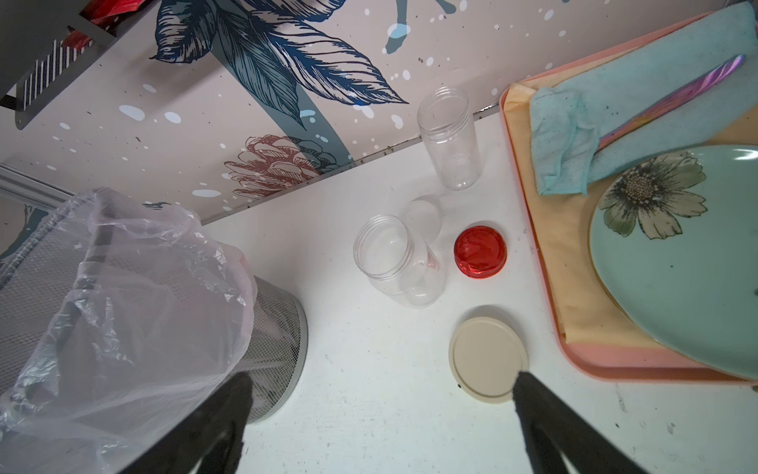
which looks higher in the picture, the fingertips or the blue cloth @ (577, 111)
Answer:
The blue cloth @ (577, 111) is higher in the picture.
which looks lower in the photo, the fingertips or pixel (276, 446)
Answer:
In the photo, pixel (276, 446) appears lower than the fingertips.
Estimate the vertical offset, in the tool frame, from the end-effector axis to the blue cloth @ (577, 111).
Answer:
You'd move 6.8 centimetres up.
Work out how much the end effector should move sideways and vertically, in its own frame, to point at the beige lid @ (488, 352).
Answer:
You'd move 11.4 centimetres right and 14.6 centimetres down.
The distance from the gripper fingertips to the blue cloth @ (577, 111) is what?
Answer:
39.6 centimetres from the fingertips.
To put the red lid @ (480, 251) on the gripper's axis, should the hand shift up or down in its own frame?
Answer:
Go down.
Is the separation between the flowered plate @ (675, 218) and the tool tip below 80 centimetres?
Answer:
yes
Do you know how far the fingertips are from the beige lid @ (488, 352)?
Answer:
Looks like 23.4 centimetres.
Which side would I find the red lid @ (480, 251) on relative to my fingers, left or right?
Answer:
Easy: right.
